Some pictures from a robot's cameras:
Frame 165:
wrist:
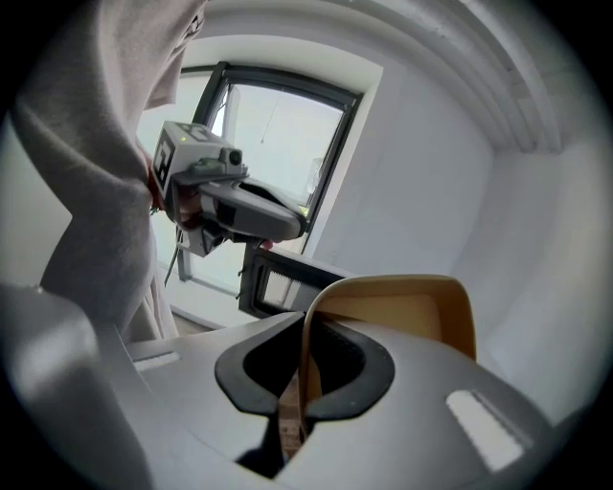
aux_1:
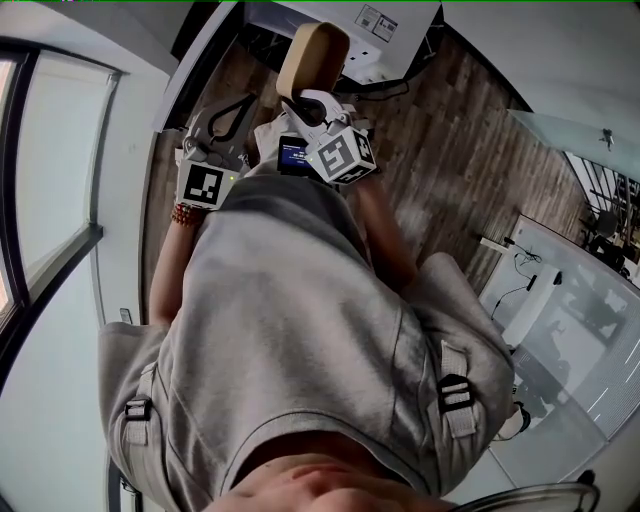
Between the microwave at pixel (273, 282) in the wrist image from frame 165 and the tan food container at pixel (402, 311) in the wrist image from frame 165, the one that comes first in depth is the tan food container.
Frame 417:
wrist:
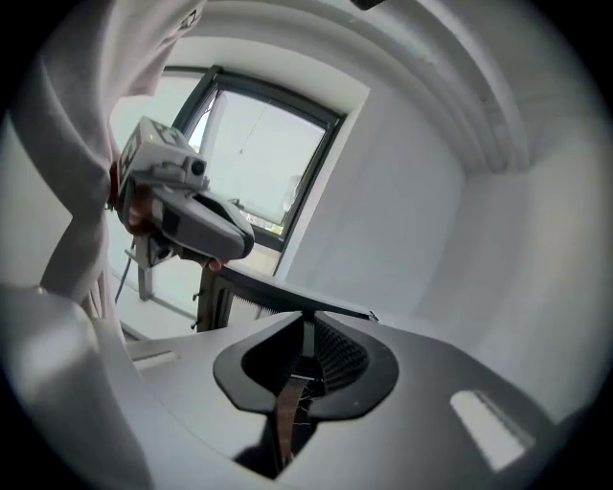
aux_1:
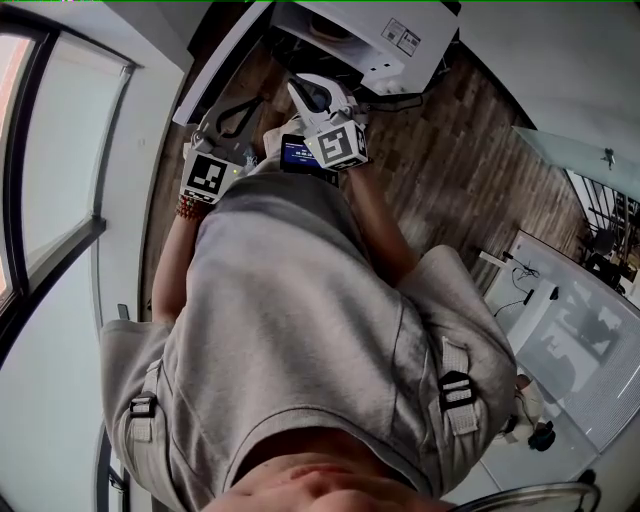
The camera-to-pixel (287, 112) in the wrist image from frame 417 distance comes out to 710 mm.
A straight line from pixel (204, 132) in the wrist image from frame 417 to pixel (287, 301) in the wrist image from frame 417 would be 1196 mm long.
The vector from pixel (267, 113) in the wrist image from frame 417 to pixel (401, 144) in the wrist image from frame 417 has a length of 810 mm.
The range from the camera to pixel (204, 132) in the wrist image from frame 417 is 724 mm.
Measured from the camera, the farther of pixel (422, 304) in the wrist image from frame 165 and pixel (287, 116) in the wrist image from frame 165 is pixel (287, 116) in the wrist image from frame 165.
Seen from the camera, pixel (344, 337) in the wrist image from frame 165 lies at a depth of 72 mm.
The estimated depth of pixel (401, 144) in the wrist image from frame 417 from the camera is 540 mm.
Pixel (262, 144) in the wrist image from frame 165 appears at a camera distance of 883 mm.
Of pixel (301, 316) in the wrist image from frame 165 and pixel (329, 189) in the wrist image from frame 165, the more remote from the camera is pixel (329, 189) in the wrist image from frame 165.
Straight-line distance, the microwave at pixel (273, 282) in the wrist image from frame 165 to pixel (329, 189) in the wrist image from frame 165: 589 mm.
